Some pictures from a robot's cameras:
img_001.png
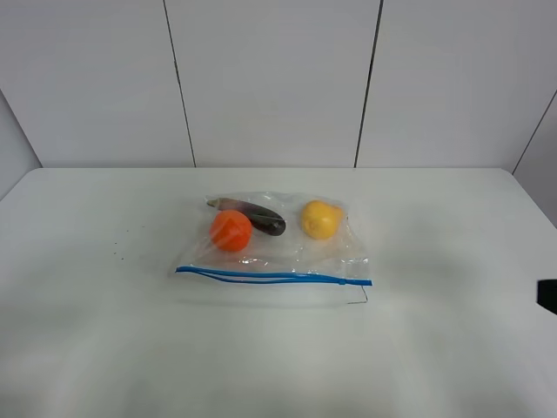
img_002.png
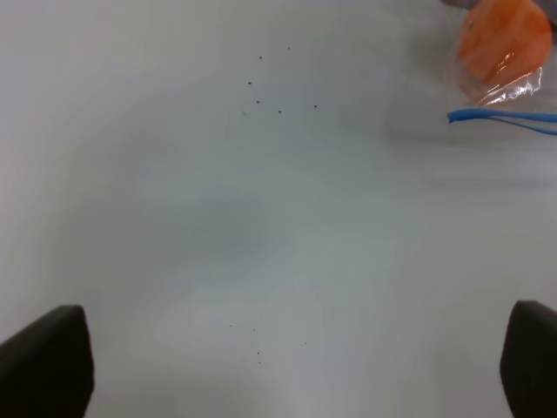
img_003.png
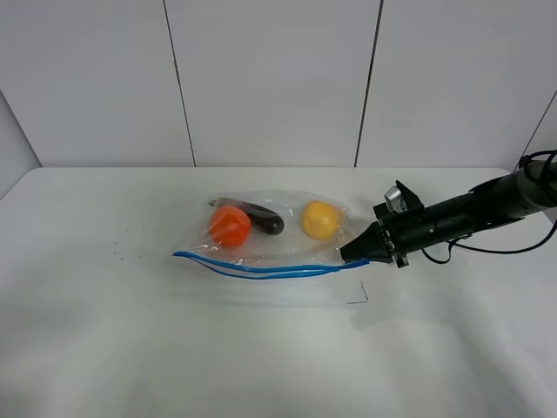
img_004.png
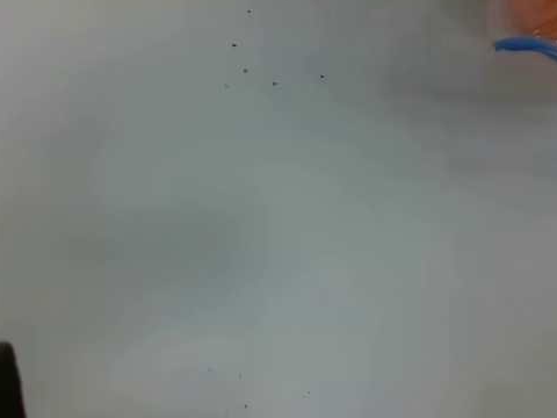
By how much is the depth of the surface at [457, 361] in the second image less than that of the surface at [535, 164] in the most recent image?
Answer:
85 millimetres
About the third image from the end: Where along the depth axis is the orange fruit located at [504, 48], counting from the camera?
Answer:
~477 millimetres
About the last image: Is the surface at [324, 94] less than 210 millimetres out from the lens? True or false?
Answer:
false
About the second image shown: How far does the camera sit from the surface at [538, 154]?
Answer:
~444 millimetres
